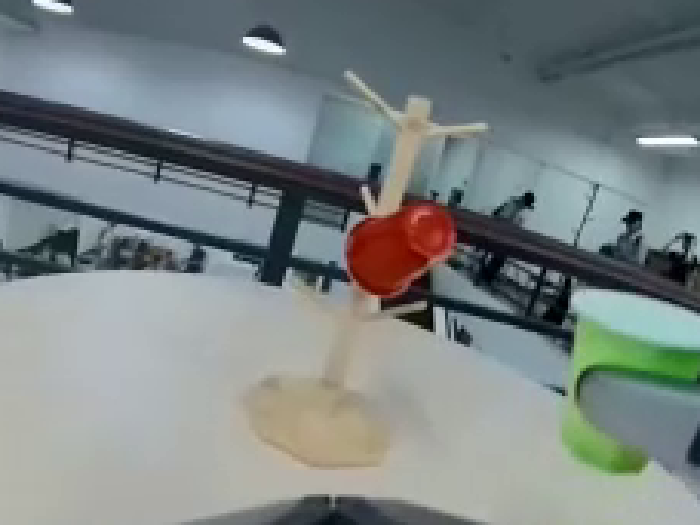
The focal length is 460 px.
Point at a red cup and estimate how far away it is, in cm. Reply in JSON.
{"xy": [397, 250], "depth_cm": 35.2}
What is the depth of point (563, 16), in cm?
426.2
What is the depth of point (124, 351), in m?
0.50
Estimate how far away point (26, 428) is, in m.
0.33
